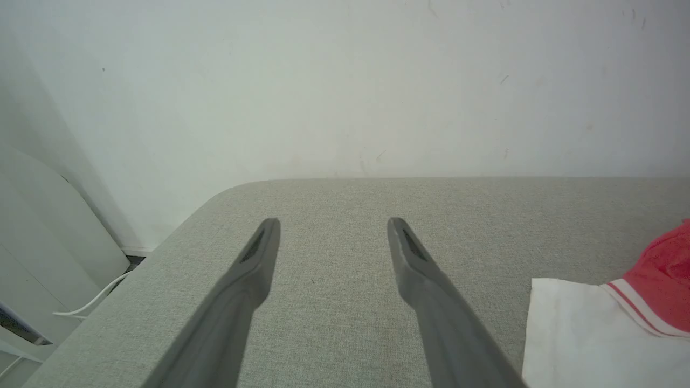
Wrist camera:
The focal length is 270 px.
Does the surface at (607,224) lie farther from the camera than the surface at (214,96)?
No
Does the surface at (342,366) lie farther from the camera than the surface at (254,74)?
No
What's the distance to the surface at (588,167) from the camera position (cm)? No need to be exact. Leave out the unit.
48
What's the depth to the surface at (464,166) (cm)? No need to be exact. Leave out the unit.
52
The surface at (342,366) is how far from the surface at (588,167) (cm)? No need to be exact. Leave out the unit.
58
